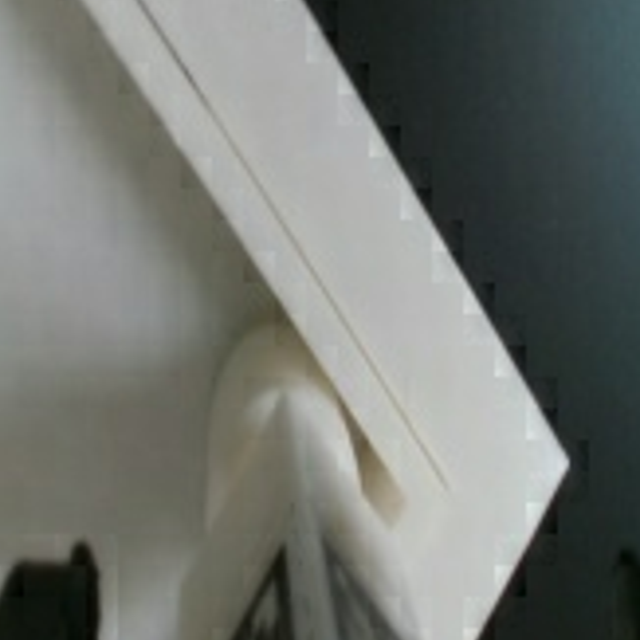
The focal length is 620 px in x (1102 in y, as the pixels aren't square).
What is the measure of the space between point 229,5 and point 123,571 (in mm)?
85

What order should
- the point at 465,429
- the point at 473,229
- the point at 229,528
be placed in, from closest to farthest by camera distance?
the point at 229,528, the point at 465,429, the point at 473,229

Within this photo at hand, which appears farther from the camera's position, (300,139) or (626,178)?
(626,178)

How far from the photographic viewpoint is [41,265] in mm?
139

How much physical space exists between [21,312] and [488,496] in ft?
0.350

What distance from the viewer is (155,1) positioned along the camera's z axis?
0.110 metres

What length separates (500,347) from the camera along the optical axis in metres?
0.131

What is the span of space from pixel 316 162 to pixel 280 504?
39 mm

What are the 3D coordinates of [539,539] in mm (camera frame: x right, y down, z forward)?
(61, 34, 175)

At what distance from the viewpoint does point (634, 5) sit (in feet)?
0.503

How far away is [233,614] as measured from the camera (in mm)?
97

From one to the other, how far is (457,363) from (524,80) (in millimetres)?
49

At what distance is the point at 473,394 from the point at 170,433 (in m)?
0.071

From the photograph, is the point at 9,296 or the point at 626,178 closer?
the point at 9,296

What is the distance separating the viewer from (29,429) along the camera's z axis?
14.5cm

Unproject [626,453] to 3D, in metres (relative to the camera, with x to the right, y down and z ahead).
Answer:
(0.085, 0.021, 0.174)

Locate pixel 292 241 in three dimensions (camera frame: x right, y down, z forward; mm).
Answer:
(-5, -9, 120)

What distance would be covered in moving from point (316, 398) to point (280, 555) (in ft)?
0.125

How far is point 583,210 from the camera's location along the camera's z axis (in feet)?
0.526

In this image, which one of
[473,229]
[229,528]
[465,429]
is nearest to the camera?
[229,528]

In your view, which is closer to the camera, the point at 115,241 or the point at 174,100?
the point at 174,100

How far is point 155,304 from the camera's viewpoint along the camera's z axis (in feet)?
0.473

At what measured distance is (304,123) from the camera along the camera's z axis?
0.383 feet
